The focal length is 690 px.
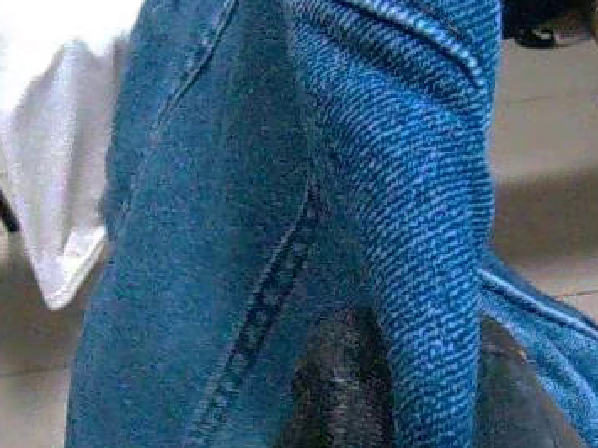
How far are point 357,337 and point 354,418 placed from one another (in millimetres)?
10

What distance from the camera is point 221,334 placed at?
0.425ft

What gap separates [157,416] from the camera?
14.7 cm

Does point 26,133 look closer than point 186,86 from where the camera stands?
No

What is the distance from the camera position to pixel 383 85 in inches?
2.79

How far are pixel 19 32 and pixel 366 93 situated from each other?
452 millimetres

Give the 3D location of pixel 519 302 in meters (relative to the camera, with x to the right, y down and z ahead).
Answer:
(0.038, 0.014, 0.116)

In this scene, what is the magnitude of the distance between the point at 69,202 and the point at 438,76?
49.4 cm

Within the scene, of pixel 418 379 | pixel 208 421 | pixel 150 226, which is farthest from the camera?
pixel 150 226

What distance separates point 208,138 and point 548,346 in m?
0.082

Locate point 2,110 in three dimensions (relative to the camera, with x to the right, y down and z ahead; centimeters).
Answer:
(-20.4, -7.7, 49.5)

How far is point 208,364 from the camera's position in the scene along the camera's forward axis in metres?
0.132

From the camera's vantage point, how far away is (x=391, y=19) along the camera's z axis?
2.81 inches

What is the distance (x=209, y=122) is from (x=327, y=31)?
79 mm

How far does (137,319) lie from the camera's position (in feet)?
0.536

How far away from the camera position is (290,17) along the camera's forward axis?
7.9 centimetres

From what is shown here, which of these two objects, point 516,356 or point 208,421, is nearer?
point 516,356

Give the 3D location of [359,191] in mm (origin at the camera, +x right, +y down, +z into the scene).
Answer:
(6, -3, 68)

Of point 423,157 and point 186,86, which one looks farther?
point 186,86

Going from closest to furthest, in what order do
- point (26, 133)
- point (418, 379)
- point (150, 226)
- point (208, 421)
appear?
point (418, 379) < point (208, 421) < point (150, 226) < point (26, 133)

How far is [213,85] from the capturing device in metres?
0.158

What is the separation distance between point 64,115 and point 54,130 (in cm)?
1.4

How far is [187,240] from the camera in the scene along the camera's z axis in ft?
0.483
